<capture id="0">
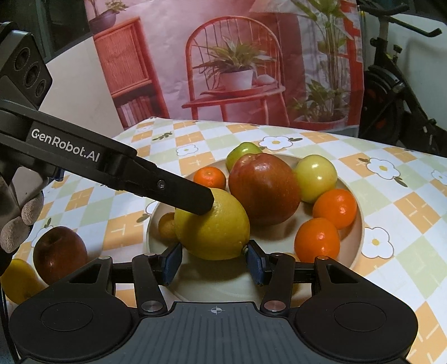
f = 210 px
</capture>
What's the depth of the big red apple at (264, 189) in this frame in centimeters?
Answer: 15.9cm
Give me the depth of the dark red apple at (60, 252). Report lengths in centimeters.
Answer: 14.8cm
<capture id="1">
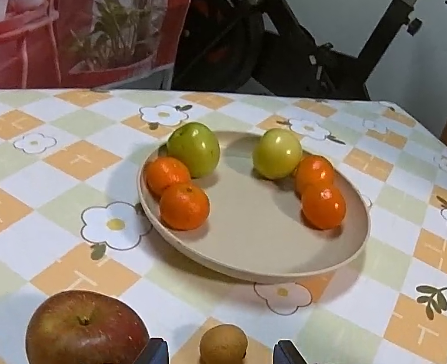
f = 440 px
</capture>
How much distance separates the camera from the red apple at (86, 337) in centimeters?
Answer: 18.4cm
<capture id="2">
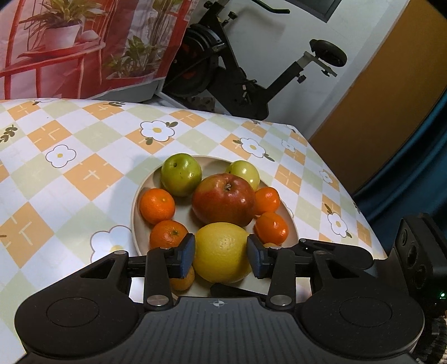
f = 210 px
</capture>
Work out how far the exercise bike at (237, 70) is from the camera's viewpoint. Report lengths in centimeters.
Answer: 94.7cm
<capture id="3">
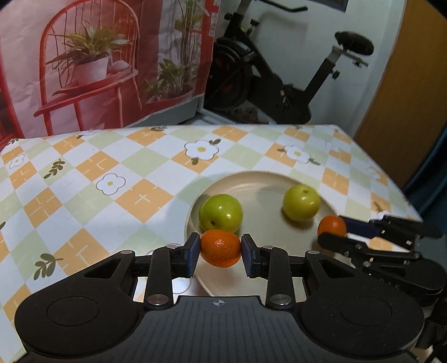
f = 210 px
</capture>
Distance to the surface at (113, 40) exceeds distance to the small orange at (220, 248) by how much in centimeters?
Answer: 39.9cm
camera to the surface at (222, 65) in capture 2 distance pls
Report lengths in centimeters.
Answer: 109.1cm
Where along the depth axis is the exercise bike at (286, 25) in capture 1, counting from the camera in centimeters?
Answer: 130.9cm
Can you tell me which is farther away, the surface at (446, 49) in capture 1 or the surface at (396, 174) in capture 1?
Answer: the surface at (446, 49) in capture 1
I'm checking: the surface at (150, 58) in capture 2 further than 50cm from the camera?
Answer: yes
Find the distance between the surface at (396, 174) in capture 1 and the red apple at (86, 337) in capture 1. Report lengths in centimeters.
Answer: 41.8cm
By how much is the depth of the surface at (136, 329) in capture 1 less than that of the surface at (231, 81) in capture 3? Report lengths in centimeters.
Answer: 95.8cm
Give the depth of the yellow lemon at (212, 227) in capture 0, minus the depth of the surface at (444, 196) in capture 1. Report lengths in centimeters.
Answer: -35.7cm
